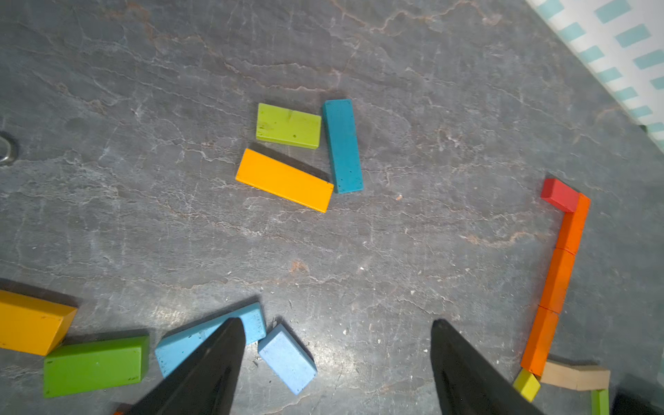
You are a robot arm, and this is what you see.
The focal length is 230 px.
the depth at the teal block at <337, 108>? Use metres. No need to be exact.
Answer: 0.24 m.
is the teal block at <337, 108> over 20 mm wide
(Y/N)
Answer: Y.
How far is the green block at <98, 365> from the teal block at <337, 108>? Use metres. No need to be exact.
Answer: 0.29 m.
